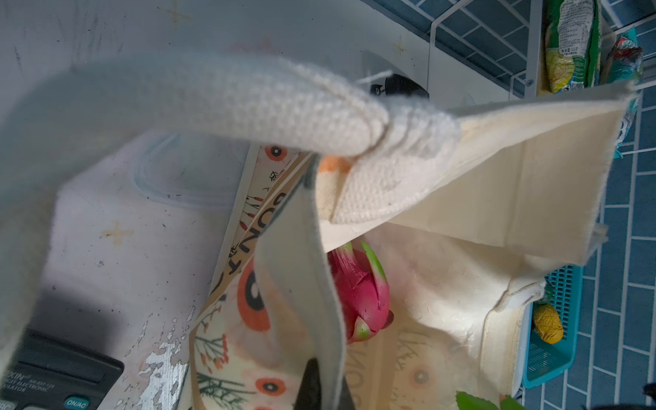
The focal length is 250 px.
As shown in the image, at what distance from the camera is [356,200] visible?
0.243ft

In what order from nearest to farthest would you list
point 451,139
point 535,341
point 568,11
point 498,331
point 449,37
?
point 451,139
point 498,331
point 568,11
point 449,37
point 535,341

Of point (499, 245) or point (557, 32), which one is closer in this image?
point (499, 245)

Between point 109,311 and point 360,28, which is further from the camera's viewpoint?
point 360,28

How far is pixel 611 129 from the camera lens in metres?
0.117

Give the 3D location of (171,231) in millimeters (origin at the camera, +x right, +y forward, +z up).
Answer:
(-169, 262, -27)

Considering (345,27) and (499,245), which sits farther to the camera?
(345,27)

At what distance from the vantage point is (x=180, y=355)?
263mm

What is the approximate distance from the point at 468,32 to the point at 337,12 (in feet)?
0.894

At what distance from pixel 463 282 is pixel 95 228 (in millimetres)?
349

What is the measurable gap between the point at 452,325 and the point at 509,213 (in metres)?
0.124

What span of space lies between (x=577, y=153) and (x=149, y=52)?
35.3 centimetres

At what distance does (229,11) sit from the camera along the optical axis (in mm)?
301

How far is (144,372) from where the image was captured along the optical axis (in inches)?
9.69

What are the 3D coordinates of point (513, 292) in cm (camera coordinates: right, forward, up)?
(16.0, 21.2, -7.1)

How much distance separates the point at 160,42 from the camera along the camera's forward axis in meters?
0.265

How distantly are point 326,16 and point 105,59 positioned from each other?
27.1cm

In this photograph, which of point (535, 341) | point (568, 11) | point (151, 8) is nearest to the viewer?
point (151, 8)

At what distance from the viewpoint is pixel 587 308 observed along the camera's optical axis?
1.919ft

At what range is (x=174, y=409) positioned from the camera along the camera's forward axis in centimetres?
25.8

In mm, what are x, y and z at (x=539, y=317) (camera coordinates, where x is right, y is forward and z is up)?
(524, 607, -261)

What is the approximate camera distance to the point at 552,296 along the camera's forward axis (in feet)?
2.058

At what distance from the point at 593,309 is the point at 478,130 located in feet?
2.636
